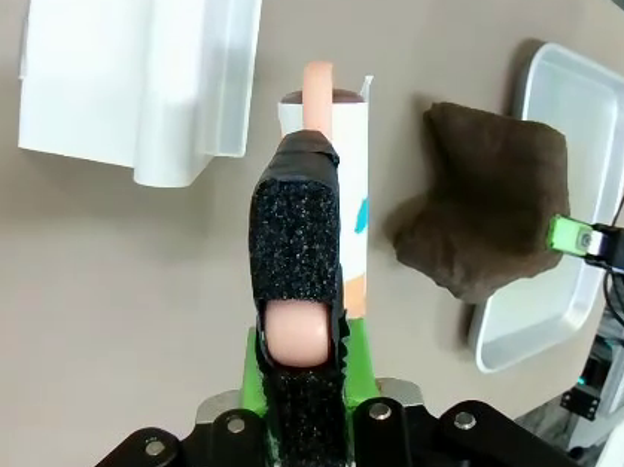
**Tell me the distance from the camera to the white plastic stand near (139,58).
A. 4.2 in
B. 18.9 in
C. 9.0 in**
C

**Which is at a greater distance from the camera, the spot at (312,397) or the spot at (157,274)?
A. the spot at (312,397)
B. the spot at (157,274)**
B

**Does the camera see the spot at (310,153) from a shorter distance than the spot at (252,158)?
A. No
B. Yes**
B

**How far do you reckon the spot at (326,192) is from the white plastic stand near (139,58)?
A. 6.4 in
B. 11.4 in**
A

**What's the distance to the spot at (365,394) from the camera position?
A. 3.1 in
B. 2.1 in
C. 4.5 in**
C

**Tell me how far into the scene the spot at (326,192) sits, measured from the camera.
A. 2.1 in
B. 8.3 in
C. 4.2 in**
C

